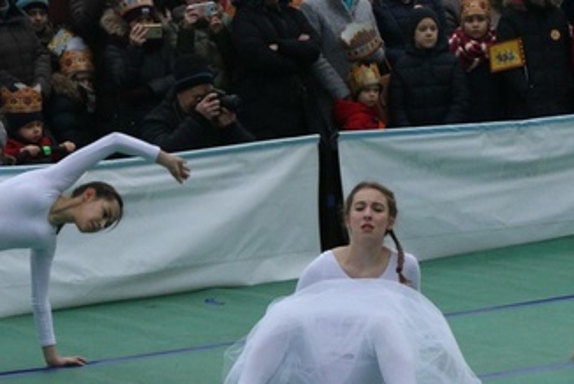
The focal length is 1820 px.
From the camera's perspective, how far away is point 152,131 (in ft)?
42.2

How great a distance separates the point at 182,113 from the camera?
1287 centimetres

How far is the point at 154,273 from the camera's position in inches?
496

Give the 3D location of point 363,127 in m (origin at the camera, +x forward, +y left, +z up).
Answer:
(13.61, -0.57, 0.48)

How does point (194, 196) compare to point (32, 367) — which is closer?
point (32, 367)

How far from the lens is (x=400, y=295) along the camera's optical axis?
8.75 meters

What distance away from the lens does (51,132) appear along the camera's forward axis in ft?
42.6

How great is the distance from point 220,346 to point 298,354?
2467 millimetres

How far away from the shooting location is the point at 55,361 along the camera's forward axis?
10529 millimetres

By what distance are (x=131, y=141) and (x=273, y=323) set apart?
1674 mm

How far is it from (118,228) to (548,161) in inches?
140

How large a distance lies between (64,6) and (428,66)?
283 centimetres

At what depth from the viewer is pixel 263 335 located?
8.51 m

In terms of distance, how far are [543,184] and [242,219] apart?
259 cm

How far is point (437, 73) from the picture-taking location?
1385 cm

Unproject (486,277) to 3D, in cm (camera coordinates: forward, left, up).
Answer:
(1289, -142, -61)

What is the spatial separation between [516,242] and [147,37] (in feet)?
10.8

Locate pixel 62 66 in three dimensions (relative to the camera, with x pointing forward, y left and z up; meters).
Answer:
(13.08, 1.60, 0.90)

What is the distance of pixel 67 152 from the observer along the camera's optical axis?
12610 millimetres
